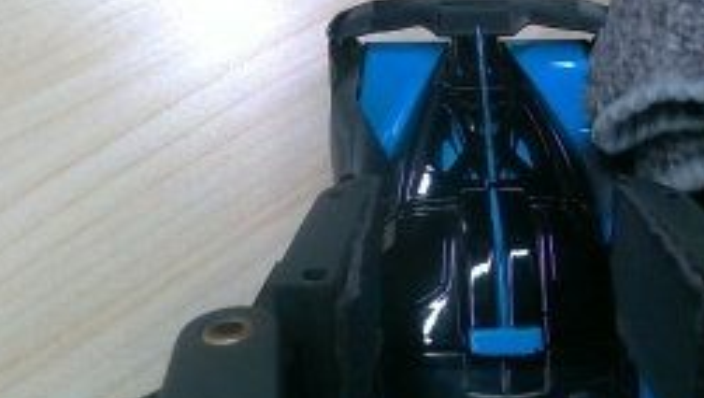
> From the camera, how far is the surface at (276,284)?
About 7.2 cm
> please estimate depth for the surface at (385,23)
About 12.7 cm
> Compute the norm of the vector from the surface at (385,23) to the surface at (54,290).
About 9.4 cm
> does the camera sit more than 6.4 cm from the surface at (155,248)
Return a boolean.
True
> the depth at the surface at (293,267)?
About 7.5 cm
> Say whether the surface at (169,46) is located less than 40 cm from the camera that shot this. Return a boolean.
True
